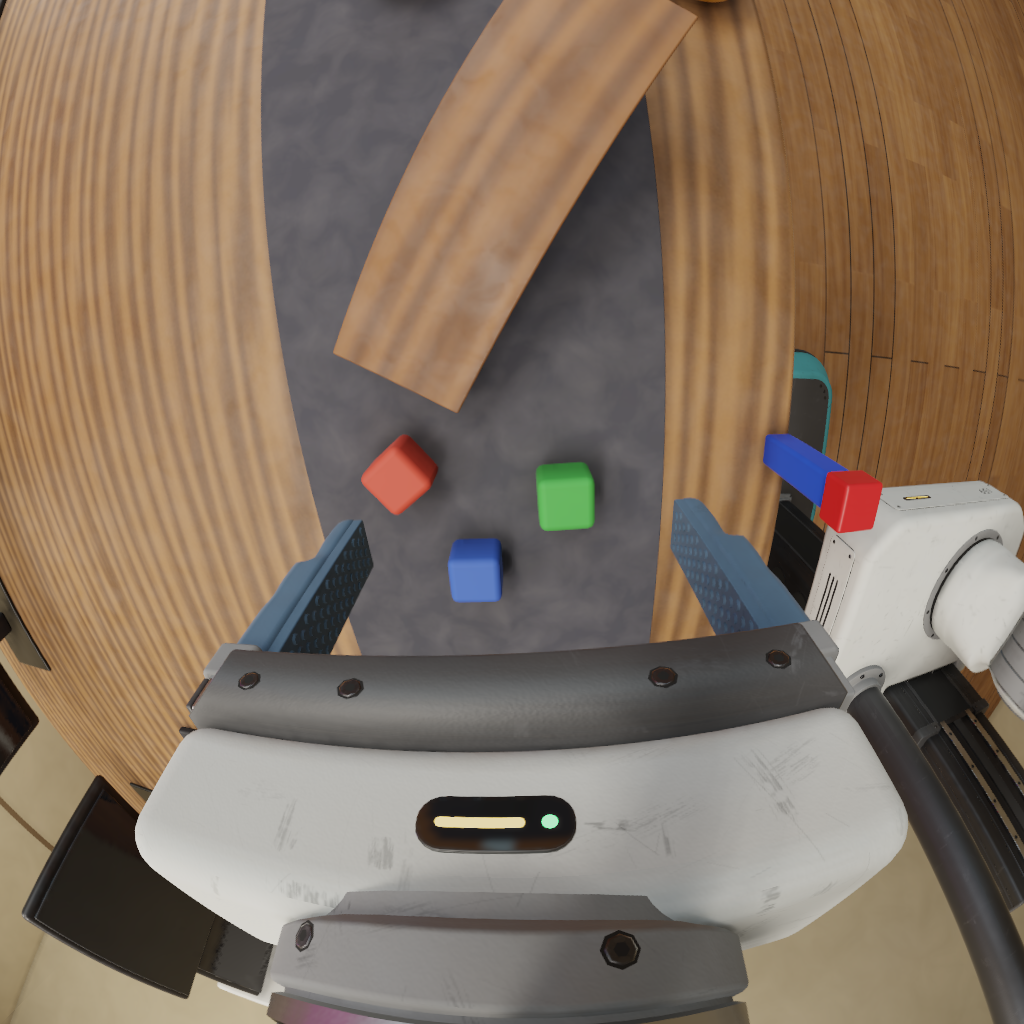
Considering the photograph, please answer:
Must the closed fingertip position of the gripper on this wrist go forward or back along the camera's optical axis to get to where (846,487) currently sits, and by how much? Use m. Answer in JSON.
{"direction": "forward", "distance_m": 0.150}

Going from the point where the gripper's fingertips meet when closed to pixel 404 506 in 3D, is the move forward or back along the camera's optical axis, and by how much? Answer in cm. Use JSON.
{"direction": "forward", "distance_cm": 28.2}

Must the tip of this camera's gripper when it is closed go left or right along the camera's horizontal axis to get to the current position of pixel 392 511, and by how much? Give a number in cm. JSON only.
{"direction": "left", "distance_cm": 12.0}

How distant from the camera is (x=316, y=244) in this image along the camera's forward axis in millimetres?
379

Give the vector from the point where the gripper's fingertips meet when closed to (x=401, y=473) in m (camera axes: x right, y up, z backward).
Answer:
(-0.106, 0.044, -0.266)

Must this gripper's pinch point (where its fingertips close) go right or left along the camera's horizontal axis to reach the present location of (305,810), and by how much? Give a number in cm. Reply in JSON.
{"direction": "left", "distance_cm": 2.9}

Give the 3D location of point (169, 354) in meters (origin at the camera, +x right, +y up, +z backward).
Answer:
(-0.404, 0.186, -0.423)

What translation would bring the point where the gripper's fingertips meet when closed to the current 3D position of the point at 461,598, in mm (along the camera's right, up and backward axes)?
(-56, -85, -326)

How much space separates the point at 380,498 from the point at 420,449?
66 millimetres

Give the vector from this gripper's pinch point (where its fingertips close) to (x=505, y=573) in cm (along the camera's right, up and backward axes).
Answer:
(-1.0, -6.3, -37.1)

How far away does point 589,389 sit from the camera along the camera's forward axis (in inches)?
17.45

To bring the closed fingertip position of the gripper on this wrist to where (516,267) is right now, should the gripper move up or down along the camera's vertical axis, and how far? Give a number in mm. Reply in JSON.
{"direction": "up", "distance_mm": 197}

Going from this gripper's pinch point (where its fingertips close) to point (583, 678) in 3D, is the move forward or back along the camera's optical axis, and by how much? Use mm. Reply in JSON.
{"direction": "back", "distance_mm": 95}

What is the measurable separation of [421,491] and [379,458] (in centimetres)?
5.2

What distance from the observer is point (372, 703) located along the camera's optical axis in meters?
0.067

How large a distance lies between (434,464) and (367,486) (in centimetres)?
7.4

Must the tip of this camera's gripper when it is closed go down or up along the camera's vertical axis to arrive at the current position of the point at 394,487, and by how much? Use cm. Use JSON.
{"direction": "up", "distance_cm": 3.1}

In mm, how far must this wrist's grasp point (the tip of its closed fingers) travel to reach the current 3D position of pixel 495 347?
311

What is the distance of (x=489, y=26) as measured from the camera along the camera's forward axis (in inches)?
8.16

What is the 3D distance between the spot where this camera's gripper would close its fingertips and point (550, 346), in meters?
0.312
